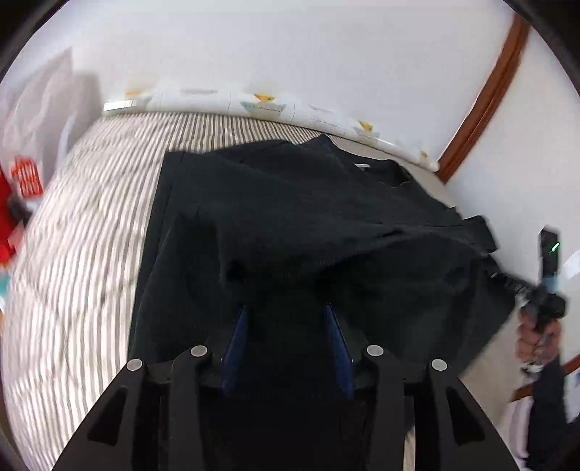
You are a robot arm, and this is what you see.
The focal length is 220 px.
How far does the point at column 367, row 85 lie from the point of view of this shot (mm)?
Its depth is about 361 mm.

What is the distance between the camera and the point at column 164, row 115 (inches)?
I'd say 10.8 in.

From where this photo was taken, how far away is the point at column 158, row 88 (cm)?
About 26.1 cm from the camera.

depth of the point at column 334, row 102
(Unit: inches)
It's 15.0 in away.

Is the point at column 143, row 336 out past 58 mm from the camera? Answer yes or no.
yes

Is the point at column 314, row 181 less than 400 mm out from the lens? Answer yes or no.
yes

